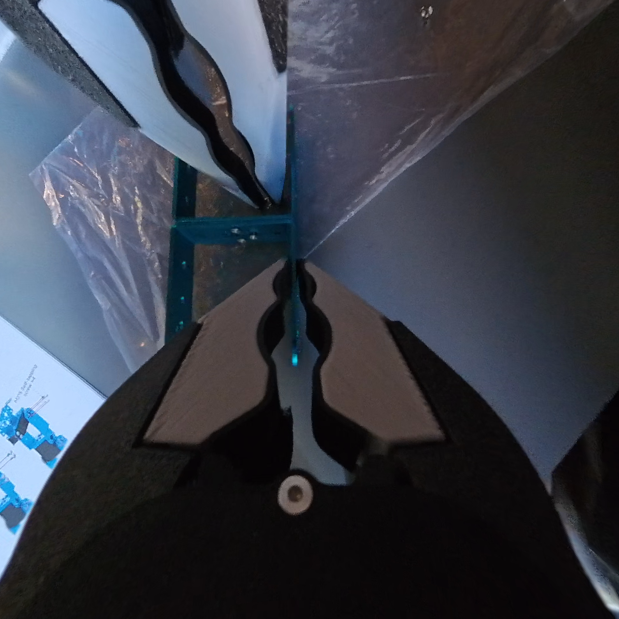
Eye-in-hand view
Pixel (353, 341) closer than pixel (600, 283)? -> Yes
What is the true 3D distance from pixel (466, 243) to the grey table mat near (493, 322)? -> Roughly 3.7 centimetres
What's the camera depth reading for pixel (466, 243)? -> Roughly 14.5 centimetres
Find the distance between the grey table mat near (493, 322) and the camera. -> Roughly 14.0 centimetres
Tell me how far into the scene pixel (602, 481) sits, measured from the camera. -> Roughly 12.8 centimetres
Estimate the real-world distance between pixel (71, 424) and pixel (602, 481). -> Roughly 25.5 centimetres
